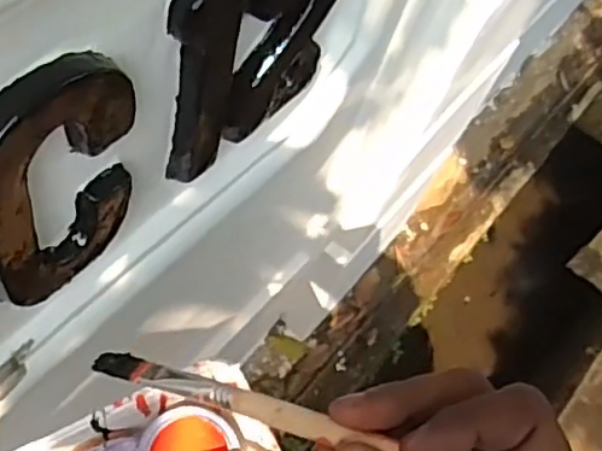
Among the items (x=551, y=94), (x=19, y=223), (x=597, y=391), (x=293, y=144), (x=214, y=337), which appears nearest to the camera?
(x=19, y=223)

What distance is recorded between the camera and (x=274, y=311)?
1511 millimetres

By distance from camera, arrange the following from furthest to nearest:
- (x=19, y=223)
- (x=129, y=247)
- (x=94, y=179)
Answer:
(x=129, y=247) → (x=94, y=179) → (x=19, y=223)

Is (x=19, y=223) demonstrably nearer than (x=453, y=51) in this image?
Yes

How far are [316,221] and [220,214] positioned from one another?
0.484 meters

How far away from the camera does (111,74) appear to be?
0.365 metres

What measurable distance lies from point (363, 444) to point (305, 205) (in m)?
0.758

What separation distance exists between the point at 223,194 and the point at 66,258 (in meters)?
0.192

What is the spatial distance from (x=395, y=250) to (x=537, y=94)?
644 millimetres

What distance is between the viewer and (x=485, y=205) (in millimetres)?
1781

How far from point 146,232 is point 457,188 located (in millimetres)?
1313

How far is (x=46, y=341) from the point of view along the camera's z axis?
51.9 cm

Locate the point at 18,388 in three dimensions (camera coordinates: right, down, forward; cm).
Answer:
(-20.2, 11.7, 51.0)

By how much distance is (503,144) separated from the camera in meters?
1.851

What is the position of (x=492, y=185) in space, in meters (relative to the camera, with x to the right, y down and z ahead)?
(0.454, -0.101, 1.829)

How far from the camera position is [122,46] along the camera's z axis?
0.377m

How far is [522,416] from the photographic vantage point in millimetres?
276

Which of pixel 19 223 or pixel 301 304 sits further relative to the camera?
pixel 301 304

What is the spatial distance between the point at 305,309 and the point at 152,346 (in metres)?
0.520

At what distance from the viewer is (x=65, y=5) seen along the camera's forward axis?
0.303 metres

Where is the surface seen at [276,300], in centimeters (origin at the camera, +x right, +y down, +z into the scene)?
(-5.3, 15.0, 149.2)

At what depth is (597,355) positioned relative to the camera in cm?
158.1
